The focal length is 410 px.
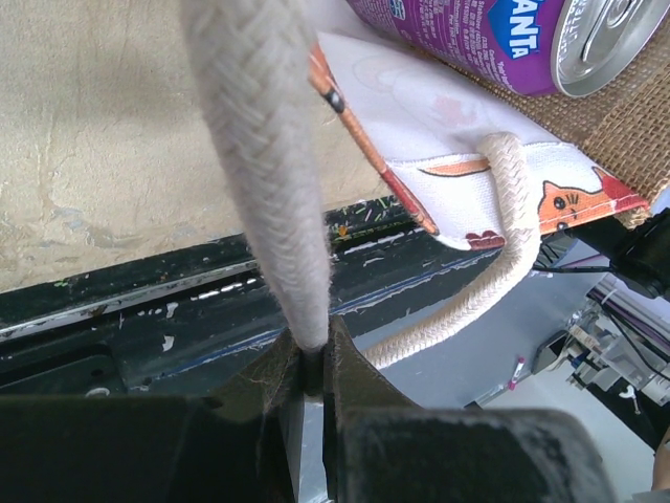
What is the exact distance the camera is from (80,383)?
0.240 m

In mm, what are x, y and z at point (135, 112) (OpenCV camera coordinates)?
(-87, -61, 172)

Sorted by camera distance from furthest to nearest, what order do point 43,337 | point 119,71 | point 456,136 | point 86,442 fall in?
1. point 43,337
2. point 119,71
3. point 456,136
4. point 86,442

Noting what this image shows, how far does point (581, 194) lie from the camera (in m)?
0.122

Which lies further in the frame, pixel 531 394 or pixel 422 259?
pixel 531 394

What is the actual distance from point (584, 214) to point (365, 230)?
0.201m

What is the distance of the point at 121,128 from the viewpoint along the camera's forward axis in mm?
173

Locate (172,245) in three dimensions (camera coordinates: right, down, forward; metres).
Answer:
(-0.093, -0.005, 0.224)

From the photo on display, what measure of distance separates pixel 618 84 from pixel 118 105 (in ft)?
0.611

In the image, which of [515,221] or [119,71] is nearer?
[515,221]

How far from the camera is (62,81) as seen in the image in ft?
0.497

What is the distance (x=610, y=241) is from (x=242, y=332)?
0.403 metres

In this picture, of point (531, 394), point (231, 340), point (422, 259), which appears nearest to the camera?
point (231, 340)

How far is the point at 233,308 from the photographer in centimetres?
27.8

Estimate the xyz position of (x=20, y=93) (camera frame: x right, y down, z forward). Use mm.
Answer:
(-117, -59, 148)

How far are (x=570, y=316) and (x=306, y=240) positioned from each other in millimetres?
859

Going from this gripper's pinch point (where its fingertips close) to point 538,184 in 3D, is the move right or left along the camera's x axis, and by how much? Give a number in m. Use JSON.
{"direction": "right", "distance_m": 0.067}

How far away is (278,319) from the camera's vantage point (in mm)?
310

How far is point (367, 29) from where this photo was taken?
0.592 feet

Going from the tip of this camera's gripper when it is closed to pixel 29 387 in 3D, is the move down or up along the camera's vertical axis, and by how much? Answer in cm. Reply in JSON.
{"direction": "down", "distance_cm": 4.8}

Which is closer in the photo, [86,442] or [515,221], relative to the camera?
[86,442]

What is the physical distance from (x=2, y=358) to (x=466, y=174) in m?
0.246

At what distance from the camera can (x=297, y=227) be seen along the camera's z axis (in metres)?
0.075

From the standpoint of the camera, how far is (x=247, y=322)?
293mm

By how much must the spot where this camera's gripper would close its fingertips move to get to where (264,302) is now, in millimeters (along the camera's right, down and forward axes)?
(-46, 9, 142)

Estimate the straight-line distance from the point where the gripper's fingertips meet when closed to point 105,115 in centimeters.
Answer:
12.3

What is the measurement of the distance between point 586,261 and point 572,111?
0.510 metres
